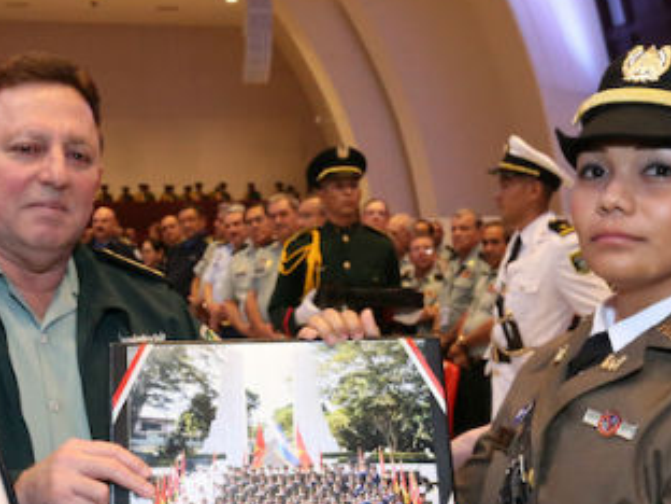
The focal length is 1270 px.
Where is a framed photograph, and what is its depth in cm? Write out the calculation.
Position in the image: (284, 472)
Opposite edges: (112, 434), (448, 485)
Size in the image = √((448 - 112)² + (485 - 434)²) = 340 px
Actual size ≈ 37.4 cm
Depth = focal length × actual size / size in the image = 1270 × 37.4 / 340 = 139.7 cm
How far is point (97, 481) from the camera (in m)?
1.381
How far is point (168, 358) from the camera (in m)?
1.427
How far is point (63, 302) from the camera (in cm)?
171.3
